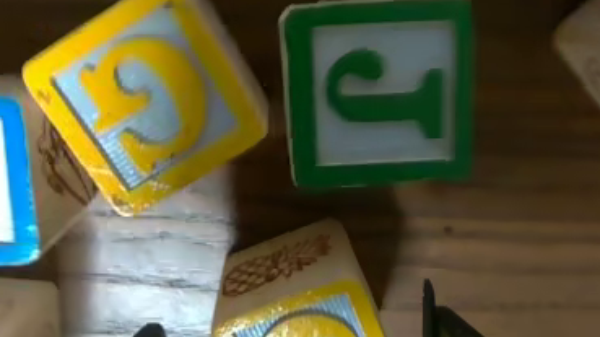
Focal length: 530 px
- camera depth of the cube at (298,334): 9.6 centimeters
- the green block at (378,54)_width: 3.0 centimeters
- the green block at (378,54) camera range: 8.3 centimeters
